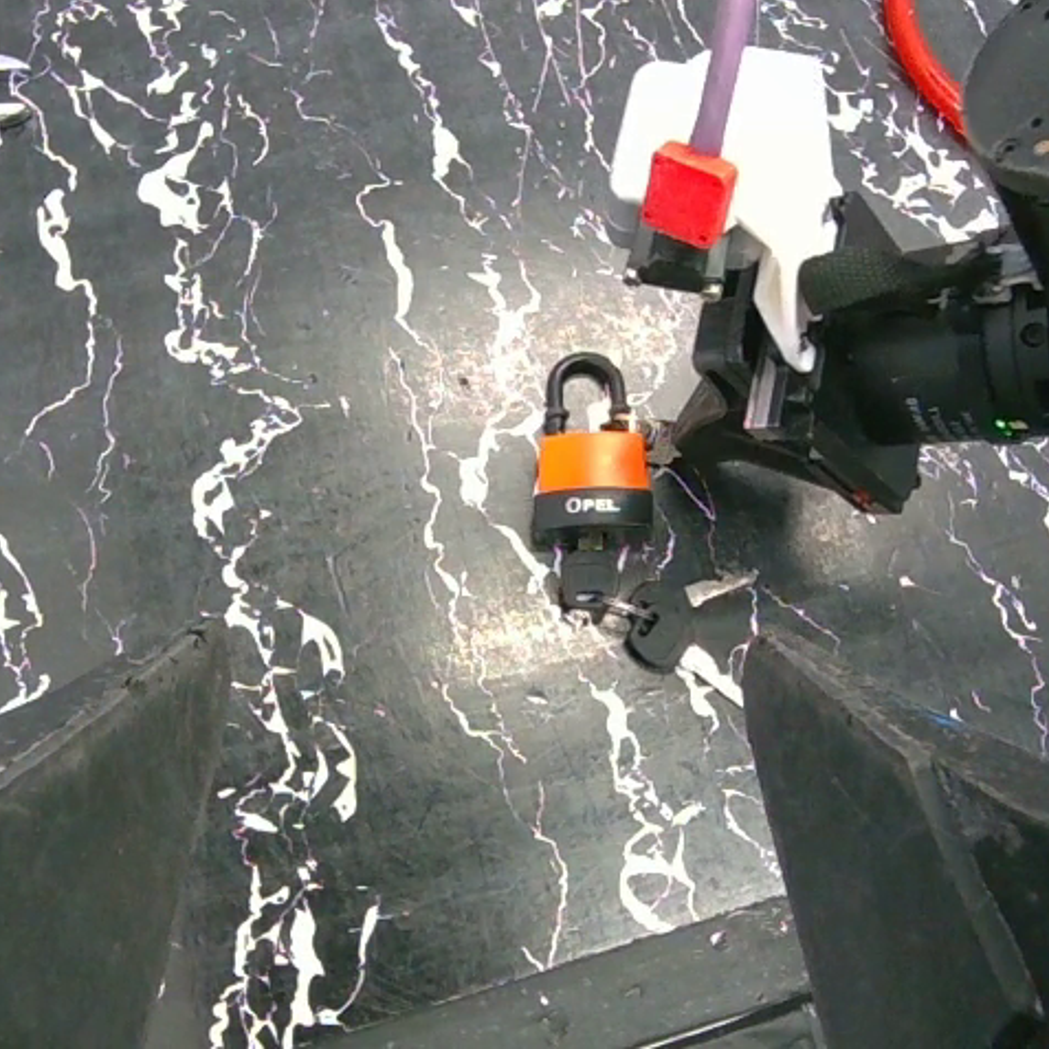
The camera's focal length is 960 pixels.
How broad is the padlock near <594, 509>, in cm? 4.1 cm
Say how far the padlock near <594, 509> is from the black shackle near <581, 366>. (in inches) 2.6 in
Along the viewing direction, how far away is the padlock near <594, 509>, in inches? 14.2 in
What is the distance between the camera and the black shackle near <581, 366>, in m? 0.392 m
